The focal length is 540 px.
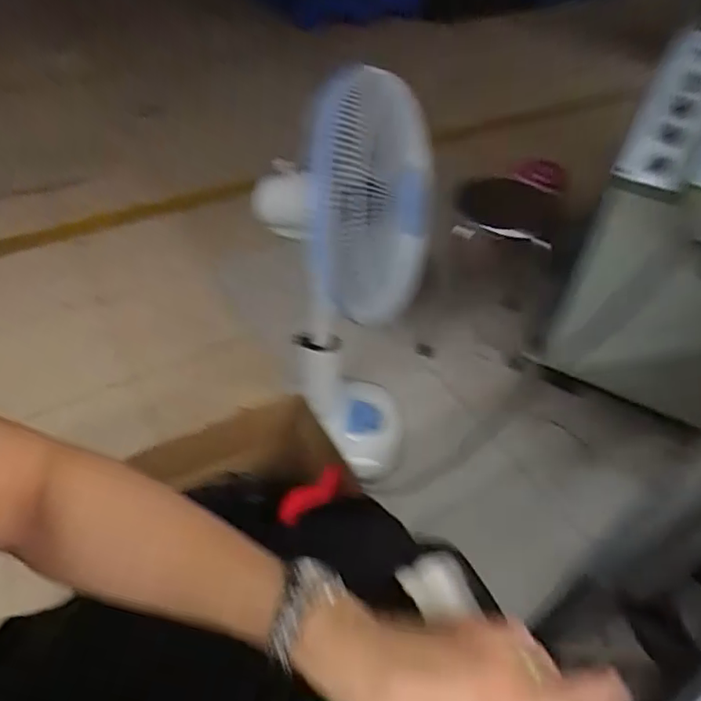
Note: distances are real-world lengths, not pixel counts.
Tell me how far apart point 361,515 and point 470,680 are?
281 mm

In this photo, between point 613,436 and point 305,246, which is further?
point 613,436

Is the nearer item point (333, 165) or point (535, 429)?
point (333, 165)

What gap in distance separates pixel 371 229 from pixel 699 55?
2.273 feet

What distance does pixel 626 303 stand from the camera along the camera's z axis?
4.504 ft

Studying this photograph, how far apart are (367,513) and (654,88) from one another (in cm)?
104.0

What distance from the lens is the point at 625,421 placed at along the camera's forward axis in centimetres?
143.4

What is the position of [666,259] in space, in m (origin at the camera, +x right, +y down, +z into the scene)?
(0.708, -0.205, 1.223)

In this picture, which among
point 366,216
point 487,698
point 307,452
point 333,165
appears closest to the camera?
point 487,698

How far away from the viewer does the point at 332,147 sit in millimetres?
936

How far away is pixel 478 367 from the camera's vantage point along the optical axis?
66.92 inches

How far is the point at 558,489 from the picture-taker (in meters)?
1.46

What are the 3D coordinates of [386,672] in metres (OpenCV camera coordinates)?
(0.018, 0.160, 0.270)

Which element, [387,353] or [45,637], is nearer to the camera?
[45,637]

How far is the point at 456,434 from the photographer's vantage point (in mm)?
1626

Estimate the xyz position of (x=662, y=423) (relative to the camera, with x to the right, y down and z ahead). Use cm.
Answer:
(78.8, 18.3, 137.4)

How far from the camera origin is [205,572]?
0.30 m

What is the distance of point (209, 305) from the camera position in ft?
4.63

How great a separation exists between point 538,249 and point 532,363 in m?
0.34

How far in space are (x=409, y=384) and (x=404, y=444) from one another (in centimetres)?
18.5

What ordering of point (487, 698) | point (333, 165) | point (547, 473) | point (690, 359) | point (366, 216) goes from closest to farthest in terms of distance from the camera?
1. point (487, 698)
2. point (366, 216)
3. point (333, 165)
4. point (690, 359)
5. point (547, 473)

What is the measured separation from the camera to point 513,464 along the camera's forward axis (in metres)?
1.54

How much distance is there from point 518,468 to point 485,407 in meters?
0.20
